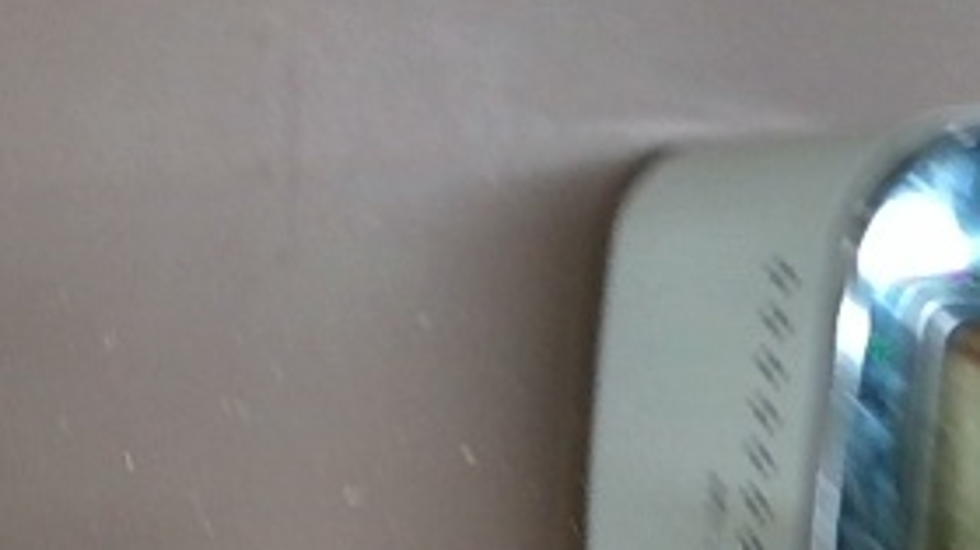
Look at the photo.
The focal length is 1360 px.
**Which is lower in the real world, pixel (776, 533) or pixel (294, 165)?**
Pixel (294, 165) is lower.

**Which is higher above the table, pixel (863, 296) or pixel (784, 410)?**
Pixel (863, 296) is higher.

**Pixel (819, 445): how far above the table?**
It's 17.2 cm up.

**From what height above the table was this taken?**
The camera is at 49.6 cm.

